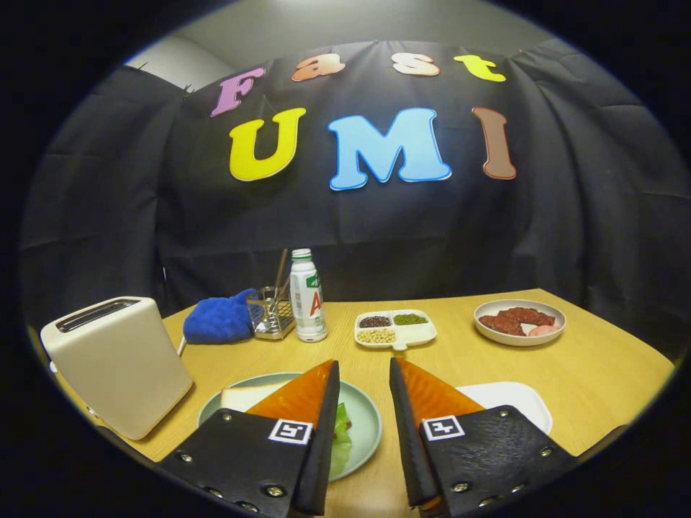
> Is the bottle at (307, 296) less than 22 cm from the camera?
no
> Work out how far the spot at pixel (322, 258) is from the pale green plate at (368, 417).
58.7 cm
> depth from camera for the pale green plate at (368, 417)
21.0 cm
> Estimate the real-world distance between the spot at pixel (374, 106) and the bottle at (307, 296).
73.7 cm
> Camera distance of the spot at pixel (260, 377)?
30.0 cm
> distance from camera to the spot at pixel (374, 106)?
65.1 cm
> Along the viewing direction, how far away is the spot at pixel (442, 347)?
39.2 cm
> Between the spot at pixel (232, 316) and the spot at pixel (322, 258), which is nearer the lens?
the spot at pixel (232, 316)
